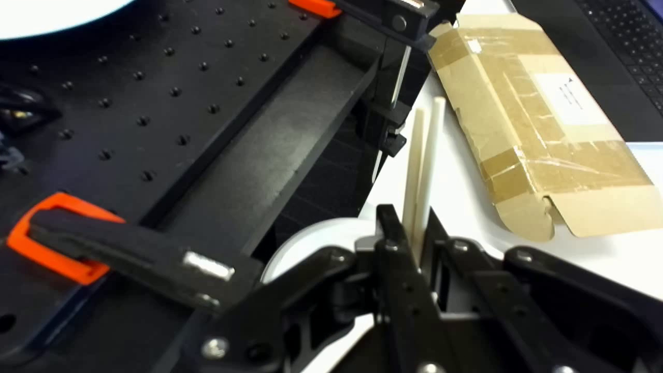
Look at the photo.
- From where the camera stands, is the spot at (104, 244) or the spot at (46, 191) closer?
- The spot at (104, 244) is closest.
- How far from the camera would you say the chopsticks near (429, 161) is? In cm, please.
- Depth: 14.9 cm.
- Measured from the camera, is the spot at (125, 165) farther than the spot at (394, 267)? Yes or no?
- Yes
